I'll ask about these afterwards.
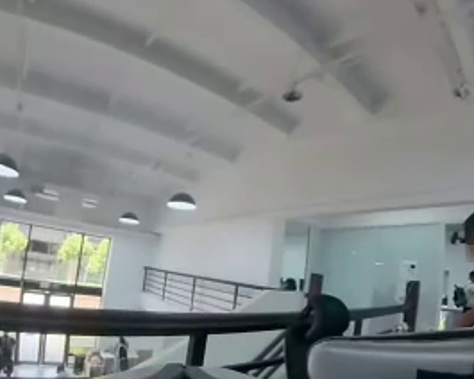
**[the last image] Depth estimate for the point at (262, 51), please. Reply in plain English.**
About 3.35 metres from the camera.

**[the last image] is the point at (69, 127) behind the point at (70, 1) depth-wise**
Yes

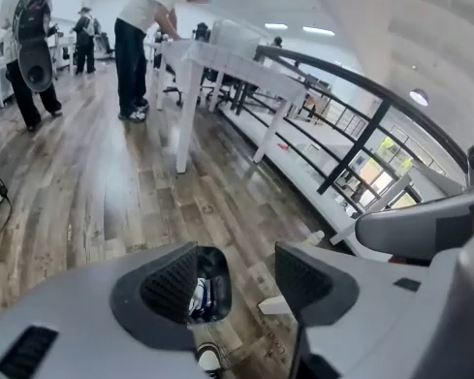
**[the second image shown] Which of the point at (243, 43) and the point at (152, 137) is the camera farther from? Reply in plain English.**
The point at (152, 137) is the farther one.

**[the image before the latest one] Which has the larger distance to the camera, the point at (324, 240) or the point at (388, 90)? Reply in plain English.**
The point at (324, 240) is farther.

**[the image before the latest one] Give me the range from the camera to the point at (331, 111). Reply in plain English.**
It's 4.36 metres away.

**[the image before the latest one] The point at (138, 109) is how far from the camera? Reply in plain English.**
Looks like 4.65 metres.

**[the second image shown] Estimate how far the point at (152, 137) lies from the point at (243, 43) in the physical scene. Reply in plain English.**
That's roughly 1.06 metres.

